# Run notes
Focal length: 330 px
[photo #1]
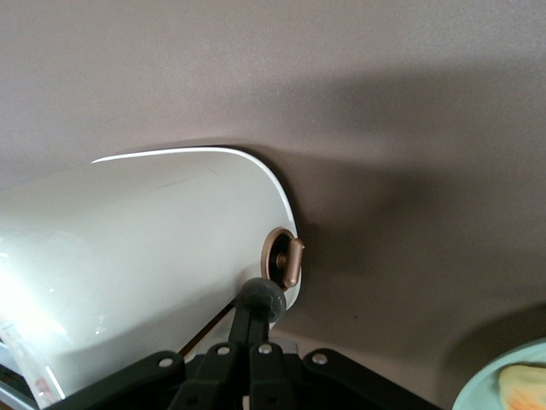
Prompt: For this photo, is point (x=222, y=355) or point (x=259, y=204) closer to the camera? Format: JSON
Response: {"value": "point (x=222, y=355)"}

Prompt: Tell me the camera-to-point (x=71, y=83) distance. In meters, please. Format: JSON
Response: {"value_m": 0.32}

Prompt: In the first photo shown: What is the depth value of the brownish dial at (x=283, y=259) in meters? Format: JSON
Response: {"value_m": 0.20}

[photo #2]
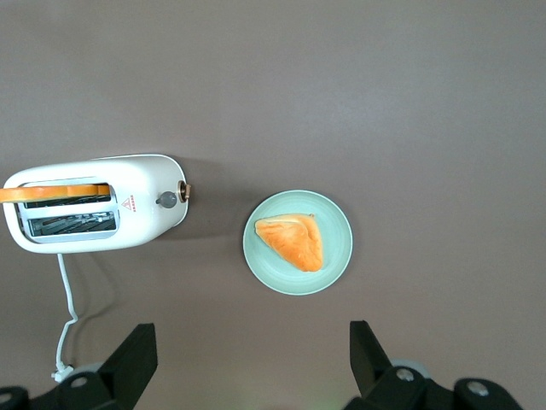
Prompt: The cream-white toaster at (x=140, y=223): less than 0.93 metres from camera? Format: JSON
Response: {"value": true}

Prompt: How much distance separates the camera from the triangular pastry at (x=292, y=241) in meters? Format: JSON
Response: {"value_m": 0.58}

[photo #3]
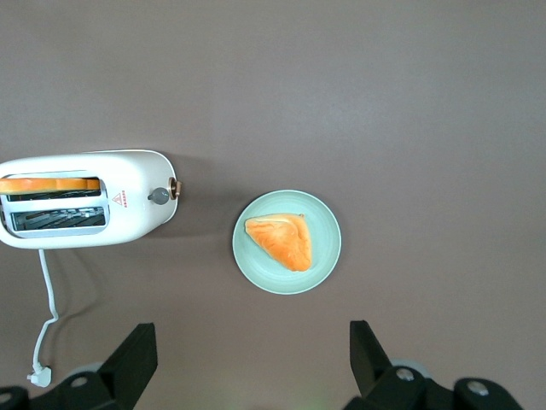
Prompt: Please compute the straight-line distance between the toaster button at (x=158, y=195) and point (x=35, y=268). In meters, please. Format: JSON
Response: {"value_m": 0.37}

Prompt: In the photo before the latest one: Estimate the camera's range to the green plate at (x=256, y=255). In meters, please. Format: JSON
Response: {"value_m": 0.62}

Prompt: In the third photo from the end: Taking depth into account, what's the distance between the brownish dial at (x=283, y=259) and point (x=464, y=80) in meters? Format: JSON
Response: {"value_m": 0.14}

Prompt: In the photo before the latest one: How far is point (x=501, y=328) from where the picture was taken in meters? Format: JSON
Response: {"value_m": 0.64}

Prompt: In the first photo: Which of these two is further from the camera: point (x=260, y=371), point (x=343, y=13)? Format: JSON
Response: {"value": "point (x=343, y=13)"}

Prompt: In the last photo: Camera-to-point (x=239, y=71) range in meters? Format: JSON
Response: {"value_m": 0.58}

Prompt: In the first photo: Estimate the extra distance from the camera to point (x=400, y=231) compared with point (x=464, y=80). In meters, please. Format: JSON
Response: {"value_m": 0.04}

